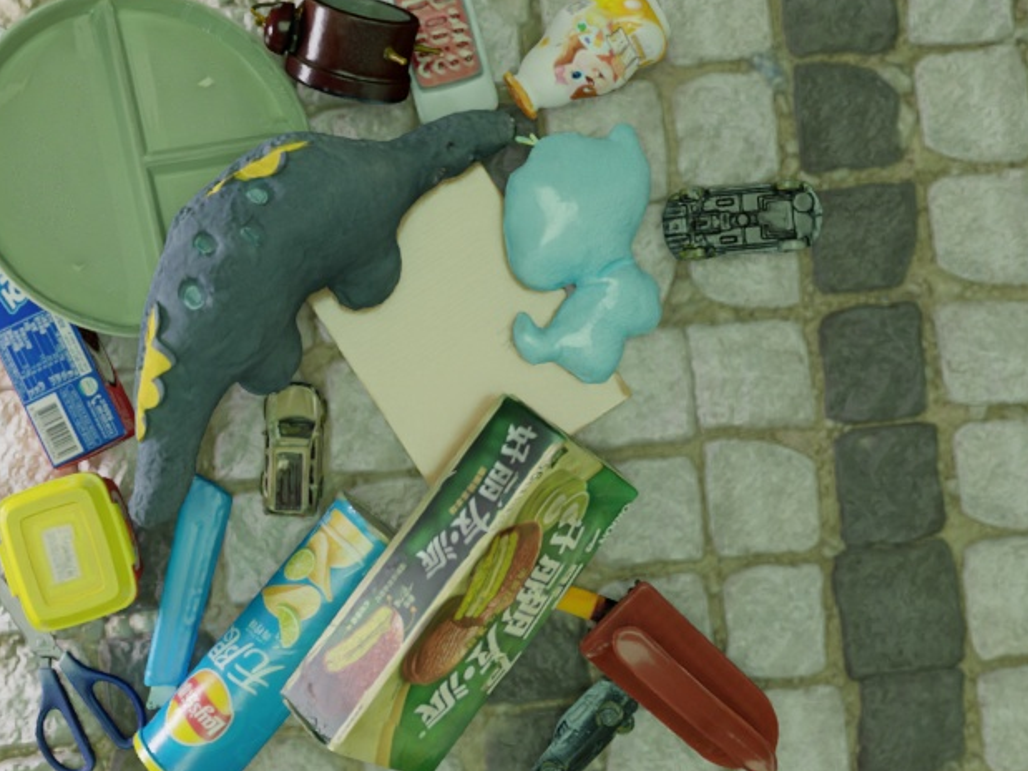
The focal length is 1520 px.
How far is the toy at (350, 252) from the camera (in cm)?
94.7
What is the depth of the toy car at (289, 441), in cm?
100.9
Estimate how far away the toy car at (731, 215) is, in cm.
101.3
